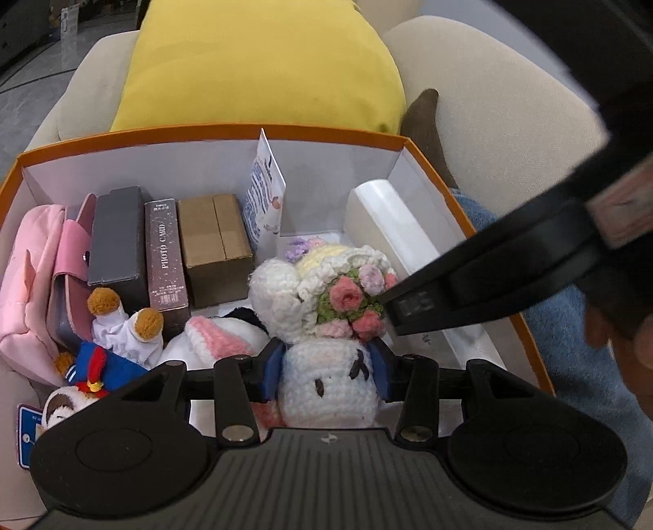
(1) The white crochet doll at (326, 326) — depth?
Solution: around 127 millimeters
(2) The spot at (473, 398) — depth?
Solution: around 74 millimeters
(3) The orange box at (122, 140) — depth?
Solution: around 160 millimeters
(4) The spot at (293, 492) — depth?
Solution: around 44 millimeters
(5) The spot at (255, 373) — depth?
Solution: around 100 millimeters
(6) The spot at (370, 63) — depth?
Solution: around 338 millimeters
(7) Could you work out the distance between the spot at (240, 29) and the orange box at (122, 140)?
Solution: around 251 millimeters
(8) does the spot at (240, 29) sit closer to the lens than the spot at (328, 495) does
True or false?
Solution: false
